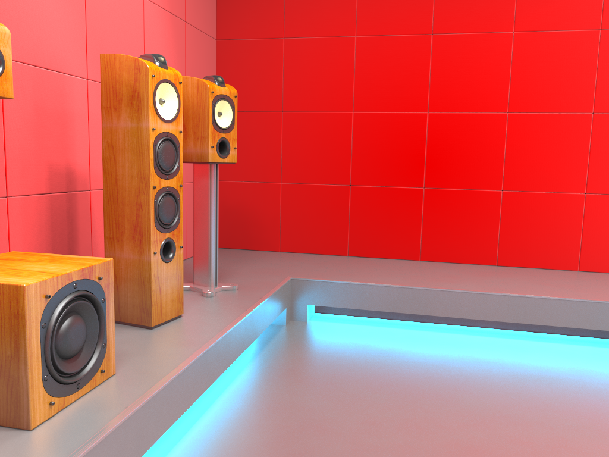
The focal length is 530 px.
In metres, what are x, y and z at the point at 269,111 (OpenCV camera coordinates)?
(-0.25, -0.83, 3.74)

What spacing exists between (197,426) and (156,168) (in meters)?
0.94

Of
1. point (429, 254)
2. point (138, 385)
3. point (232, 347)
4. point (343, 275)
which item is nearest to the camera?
point (138, 385)

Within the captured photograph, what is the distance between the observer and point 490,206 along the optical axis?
11.4ft

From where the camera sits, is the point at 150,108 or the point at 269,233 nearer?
the point at 150,108

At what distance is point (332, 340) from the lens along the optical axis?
2.72 m

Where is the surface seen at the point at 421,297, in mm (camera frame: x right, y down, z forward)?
(635, 374, 2849)

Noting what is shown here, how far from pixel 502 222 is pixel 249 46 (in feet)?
6.92

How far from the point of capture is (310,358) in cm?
246

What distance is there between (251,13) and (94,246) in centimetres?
207

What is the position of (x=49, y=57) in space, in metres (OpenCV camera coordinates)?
(-1.03, -0.69, 2.13)

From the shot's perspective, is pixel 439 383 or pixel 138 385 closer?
pixel 138 385

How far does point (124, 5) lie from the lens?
2.63m

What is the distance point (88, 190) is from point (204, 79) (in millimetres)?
751

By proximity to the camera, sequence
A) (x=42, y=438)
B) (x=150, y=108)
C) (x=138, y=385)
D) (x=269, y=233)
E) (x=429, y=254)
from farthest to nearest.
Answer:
(x=269, y=233)
(x=429, y=254)
(x=150, y=108)
(x=138, y=385)
(x=42, y=438)

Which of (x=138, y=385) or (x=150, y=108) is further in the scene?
(x=150, y=108)

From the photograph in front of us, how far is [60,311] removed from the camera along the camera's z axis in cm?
133

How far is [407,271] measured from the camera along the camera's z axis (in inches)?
129

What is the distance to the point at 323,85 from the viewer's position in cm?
363

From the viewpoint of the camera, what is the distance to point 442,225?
11.7 feet

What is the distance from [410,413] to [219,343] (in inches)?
29.6

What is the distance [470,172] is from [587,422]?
1.91 meters

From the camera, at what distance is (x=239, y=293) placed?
263 cm
